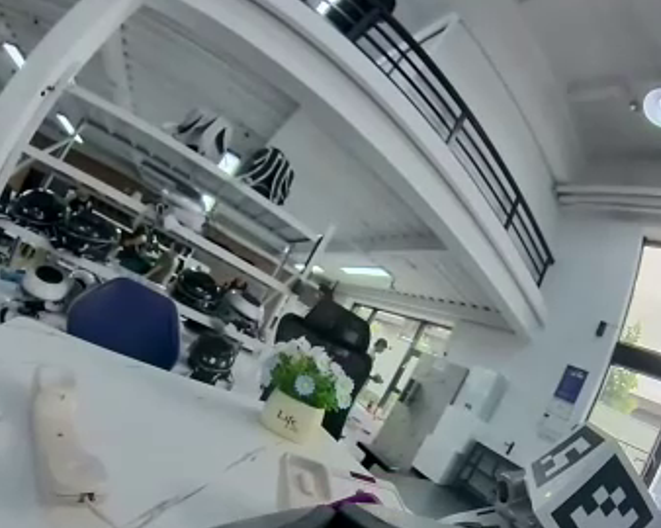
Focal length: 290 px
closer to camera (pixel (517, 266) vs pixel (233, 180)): Pixel (233, 180).
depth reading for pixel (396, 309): 5.1 m.
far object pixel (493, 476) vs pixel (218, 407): Pixel (493, 476).
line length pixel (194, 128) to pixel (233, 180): 0.4 m.
